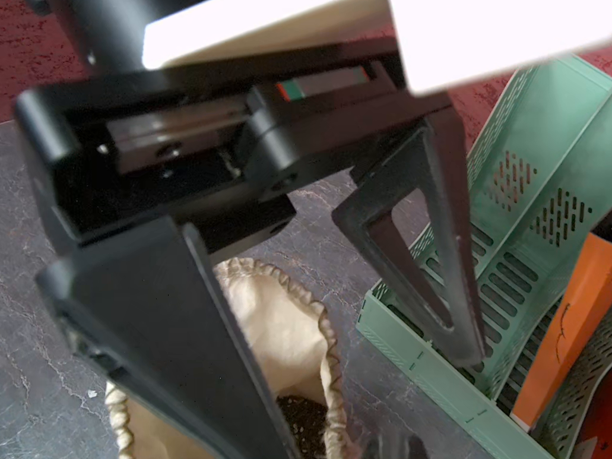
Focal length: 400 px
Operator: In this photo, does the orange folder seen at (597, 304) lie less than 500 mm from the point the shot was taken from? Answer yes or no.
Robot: Yes
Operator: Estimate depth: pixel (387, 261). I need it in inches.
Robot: About 6.0 in
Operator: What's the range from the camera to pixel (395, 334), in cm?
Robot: About 42.6 cm
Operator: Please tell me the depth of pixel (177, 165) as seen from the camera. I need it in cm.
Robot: About 10.1 cm
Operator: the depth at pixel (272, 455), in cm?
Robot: About 8.6 cm
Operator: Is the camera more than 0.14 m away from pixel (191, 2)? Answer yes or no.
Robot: No
